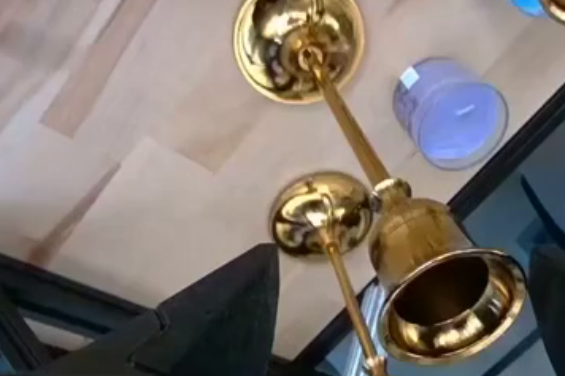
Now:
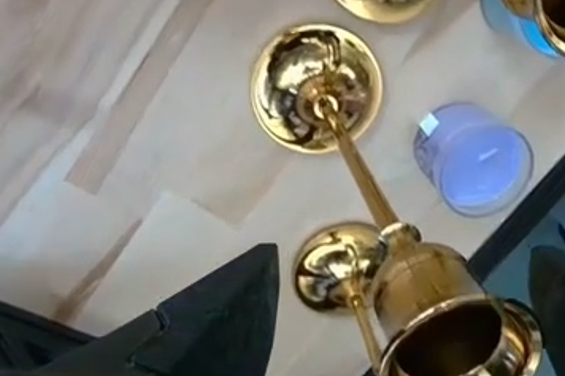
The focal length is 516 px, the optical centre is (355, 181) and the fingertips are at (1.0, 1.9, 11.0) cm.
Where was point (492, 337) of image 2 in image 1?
[480, 284]
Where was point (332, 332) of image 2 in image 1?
[307, 276]
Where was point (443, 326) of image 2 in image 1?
[437, 276]
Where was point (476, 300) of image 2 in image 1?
[468, 253]
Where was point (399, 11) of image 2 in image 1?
out of view
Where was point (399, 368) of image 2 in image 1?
[396, 314]
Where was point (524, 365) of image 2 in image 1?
[508, 309]
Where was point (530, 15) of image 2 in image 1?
out of view
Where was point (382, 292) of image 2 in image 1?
[379, 244]
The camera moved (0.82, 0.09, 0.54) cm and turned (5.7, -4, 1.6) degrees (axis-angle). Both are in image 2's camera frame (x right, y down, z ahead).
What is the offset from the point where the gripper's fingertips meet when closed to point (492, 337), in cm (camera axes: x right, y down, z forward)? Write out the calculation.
Same point in image 1: (480, 284)
Lens distortion: small
Corrected for the turn = (480, 284) rotated by (-5.7, 4, -1.6) degrees = (526, 337)
Shift in x = 526 - 492 = 34 px
Pixels from centre = 526 - 355 = 171 px
Depth = (focal length * move right - pixels from centre * move ahead) / shift = (516 * 0.82 - 171 * 0.54) / 34 = (423.12 - 92.34) / 34 = 330.78 / 34 = 9.7 cm
Right of the camera = (x - centre x) * depth / focal length = (492 - 355) * 9.7 / 516 = 2.6 cm
Down from the camera = (y - centre y) * depth / focal length = (337 - 181) * 9.7 / 516 = 2.9 cm
Offset = (right, down, depth) - fingertips = (2.6, 2.9, 9.7) - (1.0, 1.9, 11.0) = (1.6, 1.0, -1.3) cm
Would the fingertips close on that exact spot? yes
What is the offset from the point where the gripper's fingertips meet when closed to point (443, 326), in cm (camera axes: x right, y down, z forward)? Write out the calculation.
Same point in image 1: (437, 276)
Lens distortion: small
Corrected for the turn = (437, 276) rotated by (-5.7, 4, -1.6) degrees = (480, 329)
Shift in x = 480 - 443 = 37 px
Pixels from centre = 480 - 355 = 125 px
Depth = (focal length * move right - pixels from centre * move ahead) / shift = (516 * 0.82 - 125 * 0.54) / 37 = (423.12 - 67.5) / 37 = 355.62 / 37 = 9.6 cm
Right of the camera = (x - centre x) * depth / focal length = (443 - 355) * 9.6 / 516 = 1.6 cm
Down from the camera = (y - centre y) * depth / focal length = (326 - 181) * 9.6 / 516 = 2.7 cm
Offset = (right, down, depth) - fingertips = (1.6, 2.7, 9.6) - (1.0, 1.9, 11.0) = (0.6, 0.8, -1.4) cm
Would the fingertips close on that exact spot? yes
